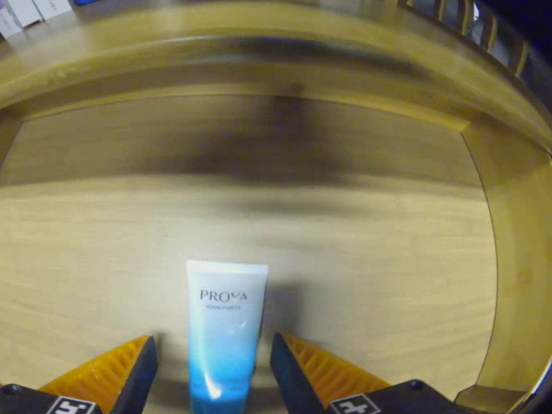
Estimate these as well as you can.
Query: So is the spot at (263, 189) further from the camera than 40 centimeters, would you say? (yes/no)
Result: no
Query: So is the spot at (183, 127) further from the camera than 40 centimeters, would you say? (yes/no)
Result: no
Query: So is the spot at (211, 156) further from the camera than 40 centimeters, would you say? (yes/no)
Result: no
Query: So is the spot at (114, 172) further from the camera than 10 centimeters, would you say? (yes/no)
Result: yes
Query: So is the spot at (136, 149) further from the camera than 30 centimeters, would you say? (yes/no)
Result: no
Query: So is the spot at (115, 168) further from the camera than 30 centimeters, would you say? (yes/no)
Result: no
